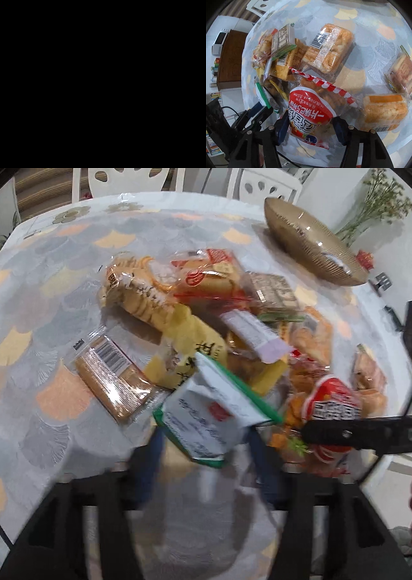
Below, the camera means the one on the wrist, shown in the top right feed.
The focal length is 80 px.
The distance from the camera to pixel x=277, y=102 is 18.4 cm.
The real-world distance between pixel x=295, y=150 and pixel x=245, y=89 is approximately 36.5 cm.
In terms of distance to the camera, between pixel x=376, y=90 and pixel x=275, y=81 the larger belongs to pixel x=275, y=81.
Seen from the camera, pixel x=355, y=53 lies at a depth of 11.1 cm.
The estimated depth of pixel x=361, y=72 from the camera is 11.0 cm.
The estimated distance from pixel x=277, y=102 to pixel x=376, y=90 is 21.2 cm.
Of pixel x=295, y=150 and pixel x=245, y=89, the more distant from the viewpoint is pixel x=245, y=89.
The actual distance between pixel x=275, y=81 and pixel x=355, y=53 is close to 15.8 cm.
